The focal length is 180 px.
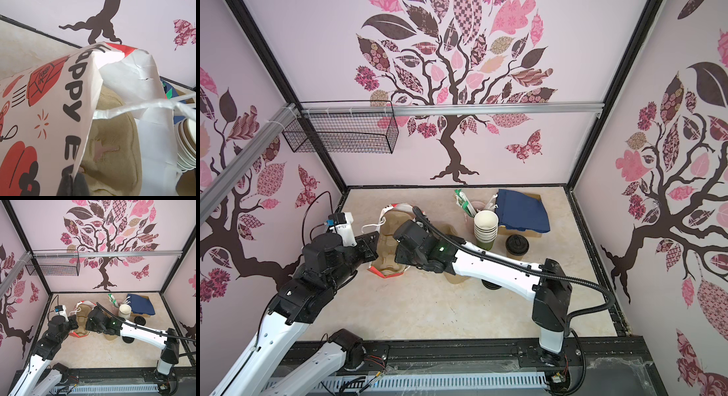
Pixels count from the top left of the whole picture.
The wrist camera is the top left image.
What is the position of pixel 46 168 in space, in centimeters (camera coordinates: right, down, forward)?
(-2.8, 3.5, 9.8)

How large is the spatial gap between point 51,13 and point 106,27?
205mm

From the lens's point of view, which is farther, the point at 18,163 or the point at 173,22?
the point at 173,22

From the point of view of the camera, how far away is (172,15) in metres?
0.671

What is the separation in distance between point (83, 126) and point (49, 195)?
0.117ft

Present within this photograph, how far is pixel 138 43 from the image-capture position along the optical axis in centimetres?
74.3

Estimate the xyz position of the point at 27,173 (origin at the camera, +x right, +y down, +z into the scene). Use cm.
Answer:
(-4.1, 4.1, 10.3)

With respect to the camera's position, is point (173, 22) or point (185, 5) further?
point (173, 22)

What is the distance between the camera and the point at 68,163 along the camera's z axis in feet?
0.302

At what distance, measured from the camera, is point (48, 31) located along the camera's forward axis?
24.43 inches

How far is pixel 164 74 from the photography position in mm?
931

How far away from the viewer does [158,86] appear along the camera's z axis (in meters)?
0.210

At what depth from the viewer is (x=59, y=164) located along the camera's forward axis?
0.094 meters

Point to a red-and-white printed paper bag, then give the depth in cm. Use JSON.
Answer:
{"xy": [22, 130], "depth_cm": 12.2}

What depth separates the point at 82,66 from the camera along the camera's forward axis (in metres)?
0.116

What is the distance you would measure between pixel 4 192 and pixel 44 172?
36 millimetres

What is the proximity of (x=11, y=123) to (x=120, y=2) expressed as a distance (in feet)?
1.879

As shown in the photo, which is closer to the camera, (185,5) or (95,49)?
(95,49)
